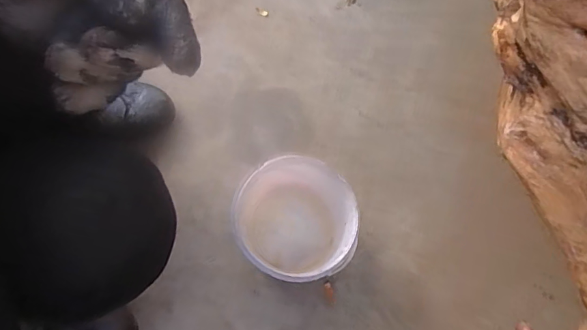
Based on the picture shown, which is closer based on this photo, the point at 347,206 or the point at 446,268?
the point at 347,206

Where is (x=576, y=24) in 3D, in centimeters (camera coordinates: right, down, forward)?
(21.1, -10.5, 32.2)

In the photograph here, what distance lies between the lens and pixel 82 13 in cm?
27.3

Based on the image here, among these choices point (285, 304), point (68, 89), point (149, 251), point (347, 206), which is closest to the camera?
point (68, 89)

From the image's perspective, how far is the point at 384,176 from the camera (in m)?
0.733

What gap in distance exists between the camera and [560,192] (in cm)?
42.1

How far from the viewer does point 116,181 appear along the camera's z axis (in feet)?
1.232

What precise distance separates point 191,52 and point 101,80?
63 mm

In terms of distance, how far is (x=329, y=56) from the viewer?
0.786 metres

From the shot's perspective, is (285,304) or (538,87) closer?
(538,87)

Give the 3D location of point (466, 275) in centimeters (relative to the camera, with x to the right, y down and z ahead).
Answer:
(27.7, 17.7, 69.1)

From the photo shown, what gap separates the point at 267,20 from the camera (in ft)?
2.613

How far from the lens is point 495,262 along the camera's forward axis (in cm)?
69.5

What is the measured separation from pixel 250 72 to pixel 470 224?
456 mm

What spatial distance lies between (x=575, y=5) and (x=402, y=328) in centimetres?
51.4

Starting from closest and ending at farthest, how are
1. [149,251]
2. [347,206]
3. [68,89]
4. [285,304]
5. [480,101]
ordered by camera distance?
[68,89] → [149,251] → [347,206] → [285,304] → [480,101]

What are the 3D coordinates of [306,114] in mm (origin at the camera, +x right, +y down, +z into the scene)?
(22, -88, 754)

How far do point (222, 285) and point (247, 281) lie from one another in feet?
0.139

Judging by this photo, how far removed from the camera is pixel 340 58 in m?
0.788

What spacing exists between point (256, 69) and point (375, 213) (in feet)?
1.065

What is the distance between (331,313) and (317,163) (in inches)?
9.62

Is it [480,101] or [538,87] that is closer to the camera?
[538,87]

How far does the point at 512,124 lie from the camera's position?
1.431ft
